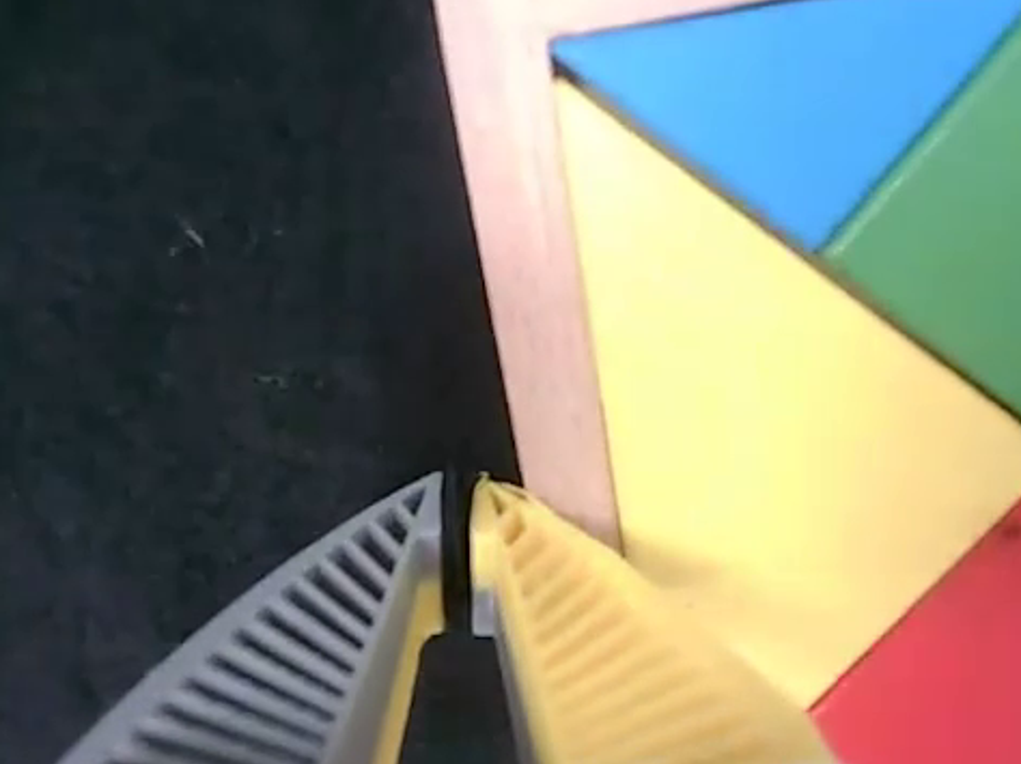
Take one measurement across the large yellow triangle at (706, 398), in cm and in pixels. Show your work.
Real span ≈ 3.5 cm
Edge pixels: (619, 512), (809, 267)
Apparent span = sqrt((809 - 619)^2 + (512 - 267)^2) = 310 px
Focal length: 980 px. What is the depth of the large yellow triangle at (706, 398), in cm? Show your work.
Distance = focal length * real span / apparent span = 980 * 3.5 / 310 = 11.1 cm
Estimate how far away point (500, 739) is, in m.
0.130
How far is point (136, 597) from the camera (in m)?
0.123
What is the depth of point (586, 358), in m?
0.111
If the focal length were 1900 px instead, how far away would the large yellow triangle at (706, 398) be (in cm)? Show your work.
Distance = focal length * real span / apparent span = 1900 * 3.5 / 310 = 21.5 cm
